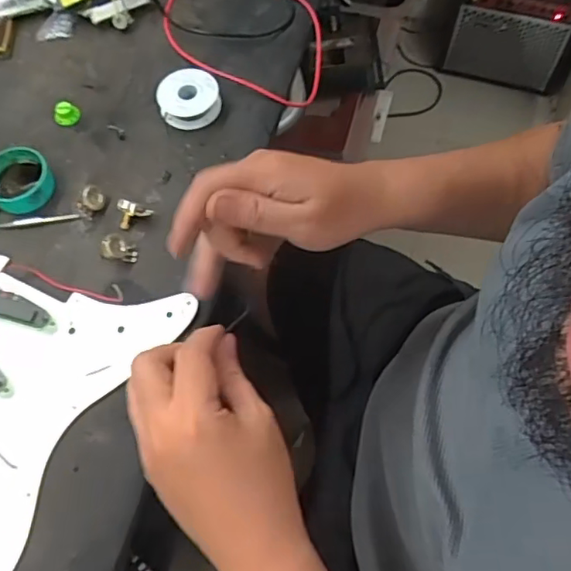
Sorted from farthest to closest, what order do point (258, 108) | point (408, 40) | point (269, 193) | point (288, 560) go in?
point (408, 40) → point (258, 108) → point (269, 193) → point (288, 560)

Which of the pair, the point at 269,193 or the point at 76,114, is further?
the point at 76,114

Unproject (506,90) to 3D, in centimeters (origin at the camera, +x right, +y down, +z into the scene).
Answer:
(61.8, -54.5, 160.1)

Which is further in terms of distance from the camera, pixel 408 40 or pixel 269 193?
pixel 408 40

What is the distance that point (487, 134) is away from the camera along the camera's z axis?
1585mm

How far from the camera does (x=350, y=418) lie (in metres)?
0.605

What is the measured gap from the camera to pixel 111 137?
0.582m

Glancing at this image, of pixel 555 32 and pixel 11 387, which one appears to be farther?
pixel 555 32

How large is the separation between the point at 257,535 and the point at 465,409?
0.549 feet

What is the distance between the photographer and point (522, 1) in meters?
1.437

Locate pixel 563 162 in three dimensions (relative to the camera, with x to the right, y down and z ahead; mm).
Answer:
(224, -99, 463)

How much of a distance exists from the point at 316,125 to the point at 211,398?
79.8 centimetres

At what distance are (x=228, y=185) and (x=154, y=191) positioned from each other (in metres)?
0.204

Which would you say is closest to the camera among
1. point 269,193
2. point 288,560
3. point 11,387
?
point 288,560

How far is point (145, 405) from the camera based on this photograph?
35.3 centimetres

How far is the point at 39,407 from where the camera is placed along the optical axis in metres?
0.470

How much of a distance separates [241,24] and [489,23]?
42.22 inches

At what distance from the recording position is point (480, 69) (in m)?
1.564

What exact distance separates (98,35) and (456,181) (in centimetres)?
44.4

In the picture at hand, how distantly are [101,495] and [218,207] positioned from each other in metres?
0.246

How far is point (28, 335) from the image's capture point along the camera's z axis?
490mm

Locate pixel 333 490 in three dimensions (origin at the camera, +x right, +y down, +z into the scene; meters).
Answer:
(0.047, 0.204, 0.580)

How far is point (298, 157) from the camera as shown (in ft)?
1.302
